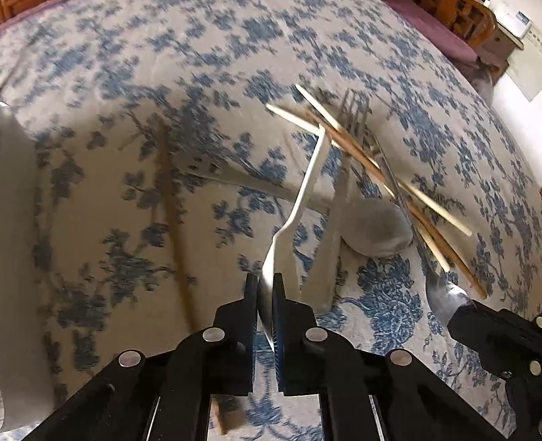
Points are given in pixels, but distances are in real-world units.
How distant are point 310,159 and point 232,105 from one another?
76mm

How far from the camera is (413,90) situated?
26.2 cm

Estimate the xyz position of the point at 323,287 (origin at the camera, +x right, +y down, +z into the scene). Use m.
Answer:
(0.030, 0.039, 0.152)

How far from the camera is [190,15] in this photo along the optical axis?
0.856ft

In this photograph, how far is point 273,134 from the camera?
7.62 inches

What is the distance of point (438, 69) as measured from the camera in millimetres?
317

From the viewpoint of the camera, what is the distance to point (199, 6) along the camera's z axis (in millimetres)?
275

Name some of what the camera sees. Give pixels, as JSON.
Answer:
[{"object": "grey tray", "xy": [7, 249]}]

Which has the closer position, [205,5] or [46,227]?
[46,227]

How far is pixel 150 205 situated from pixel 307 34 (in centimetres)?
27.4

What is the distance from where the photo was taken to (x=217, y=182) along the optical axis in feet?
0.56

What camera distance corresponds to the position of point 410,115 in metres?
0.24

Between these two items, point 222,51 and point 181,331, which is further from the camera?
point 222,51

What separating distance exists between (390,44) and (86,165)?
411mm

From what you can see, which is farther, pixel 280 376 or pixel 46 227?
pixel 46 227

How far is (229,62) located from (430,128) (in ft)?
0.70

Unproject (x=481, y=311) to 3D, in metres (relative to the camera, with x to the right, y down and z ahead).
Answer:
(0.092, 0.040, 0.087)

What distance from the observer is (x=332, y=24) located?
0.30 m
